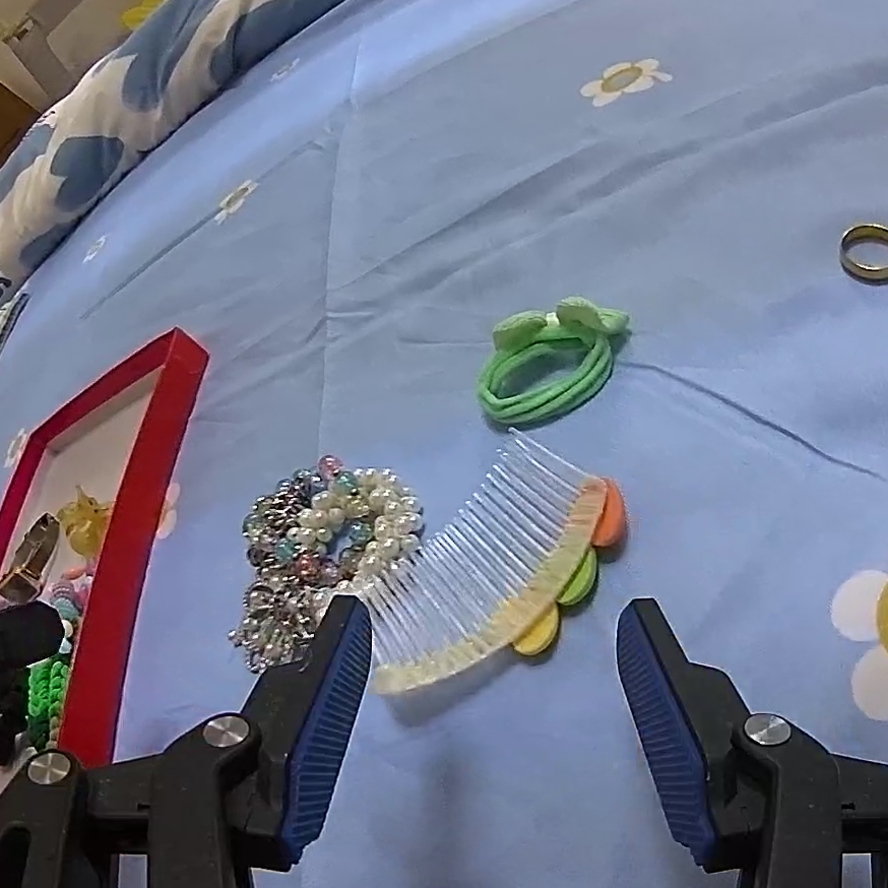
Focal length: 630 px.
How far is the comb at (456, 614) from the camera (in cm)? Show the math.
True span ≈ 8.8 cm
Endpoints: (378, 694), (592, 475)
Apparent span = √((592 - 378)² + (694 - 475)²) = 306 px
Depth = focal length · true span / apparent span = 630 · 8.8 / 306 = 18.1 cm
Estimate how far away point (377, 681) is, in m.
0.172
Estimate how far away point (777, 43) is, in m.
0.256
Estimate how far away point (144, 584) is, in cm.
26.9
